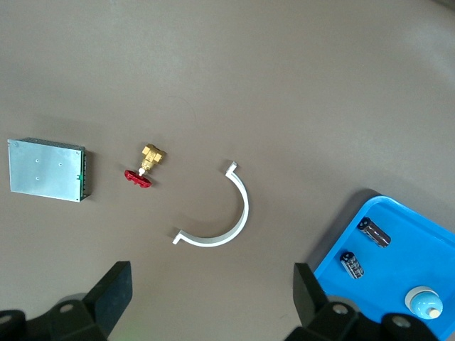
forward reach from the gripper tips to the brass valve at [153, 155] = 34 cm
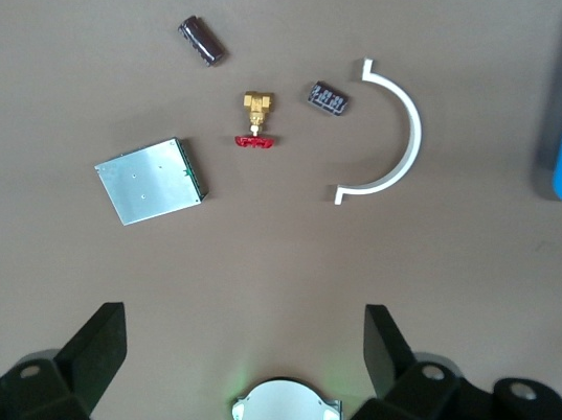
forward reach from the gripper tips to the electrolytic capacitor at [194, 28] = 37 cm
